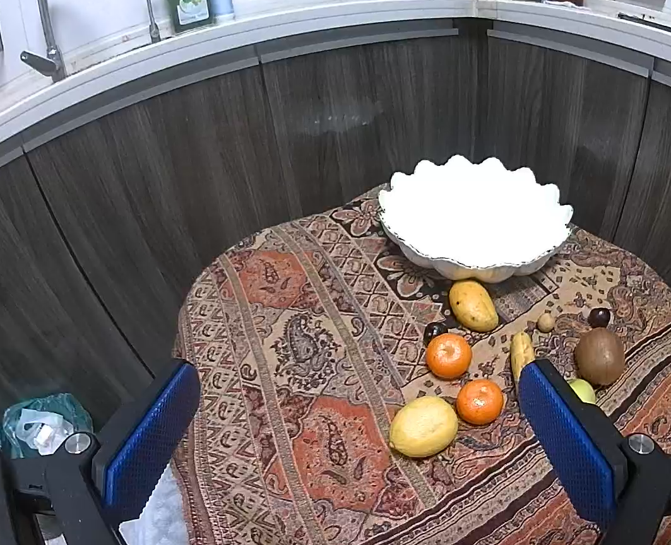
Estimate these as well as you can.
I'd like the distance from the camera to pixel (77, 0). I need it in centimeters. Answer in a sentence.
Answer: The depth is 66.3 centimetres.
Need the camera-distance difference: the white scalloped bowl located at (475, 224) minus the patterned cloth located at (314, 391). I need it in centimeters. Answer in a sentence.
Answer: It's 18.0 centimetres farther away.
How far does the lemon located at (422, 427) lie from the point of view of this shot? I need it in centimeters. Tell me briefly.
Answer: Approximately 31.0 centimetres.
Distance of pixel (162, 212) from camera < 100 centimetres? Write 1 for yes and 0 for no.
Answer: 1
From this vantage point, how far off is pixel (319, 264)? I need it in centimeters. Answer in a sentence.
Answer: I'd estimate 56.1 centimetres.
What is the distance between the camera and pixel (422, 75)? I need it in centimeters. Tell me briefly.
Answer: About 65.6 centimetres from the camera.
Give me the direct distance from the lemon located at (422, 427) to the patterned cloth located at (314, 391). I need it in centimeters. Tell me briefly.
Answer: Roughly 13.5 centimetres.
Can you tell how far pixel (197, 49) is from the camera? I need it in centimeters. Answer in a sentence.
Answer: I'd estimate 46.1 centimetres.
